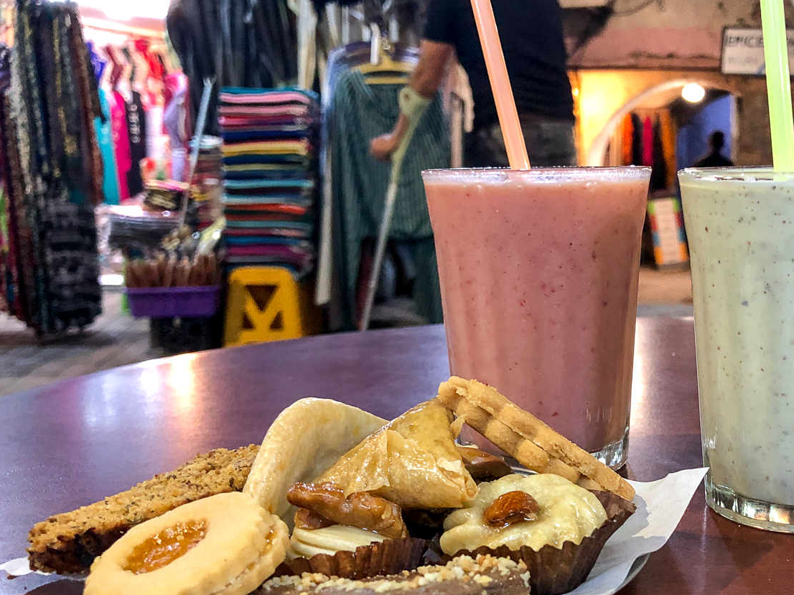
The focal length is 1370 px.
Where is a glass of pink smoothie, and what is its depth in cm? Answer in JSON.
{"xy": [543, 291], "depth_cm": 55.9}
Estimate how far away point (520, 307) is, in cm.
56.4
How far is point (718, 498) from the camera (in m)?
0.508
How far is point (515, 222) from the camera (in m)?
0.552
